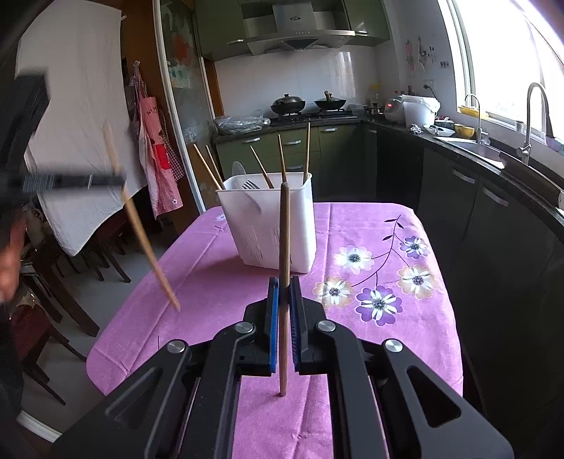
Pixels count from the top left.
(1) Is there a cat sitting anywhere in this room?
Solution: No, there is no cat in view.
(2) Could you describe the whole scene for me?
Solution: This is a kitchen with dark cabinets along the walls, a stove under a range hood, and a sink by a bright window. In the middle is a table with a flowery purple cloth, where a white container holds several long, thin utensils. A black gripper reaches in from the bottom with a thin wooden stick upright between its fingers, and another dark gripper-like shape is blurred at the left.
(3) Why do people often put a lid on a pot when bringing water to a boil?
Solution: A lid traps heat and steam, so the water boils sooner and uses less energy.
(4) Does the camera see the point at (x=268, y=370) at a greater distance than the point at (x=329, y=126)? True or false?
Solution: false
